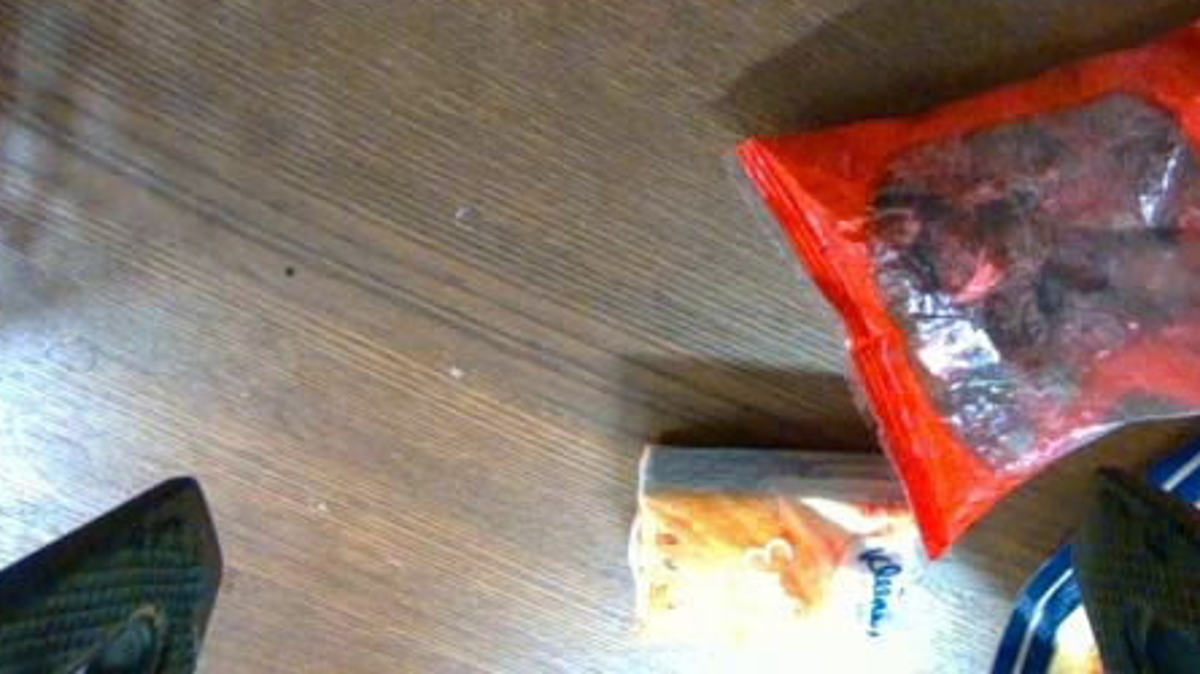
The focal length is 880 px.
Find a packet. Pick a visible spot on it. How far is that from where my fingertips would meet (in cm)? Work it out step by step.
Where the fingertips would meet: at (642, 522), depth ≈ 9.5 cm
Packet: at (772, 551), depth ≈ 22.3 cm
Ahead = object depth − fingertip depth = 22.3 − 9.5 = 12.8 cm
Right of the fingertips ≈ 3.2 cm
Down from the fingertips ≈ 5.3 cm
Straight-line distance = √(ahead² + right² + down²) = √(12.8² + 3.2² + 5.3²) = 14.2 cm
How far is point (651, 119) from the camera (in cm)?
21.7
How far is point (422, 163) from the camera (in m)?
0.222
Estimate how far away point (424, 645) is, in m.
0.278
